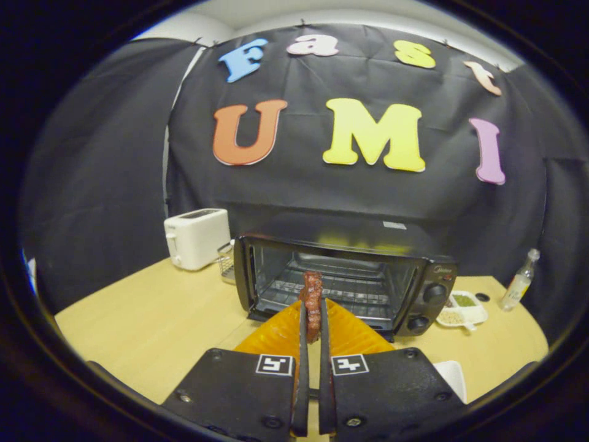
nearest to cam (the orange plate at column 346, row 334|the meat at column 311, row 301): The orange plate
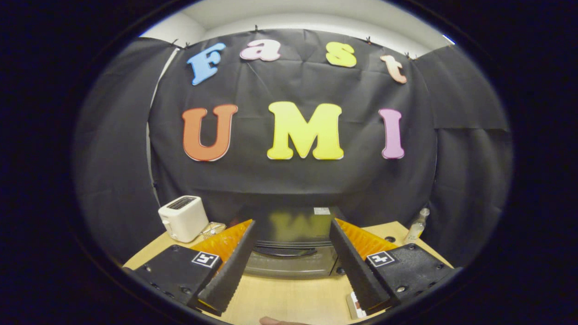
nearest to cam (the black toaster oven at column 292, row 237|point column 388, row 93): The black toaster oven at column 292, row 237
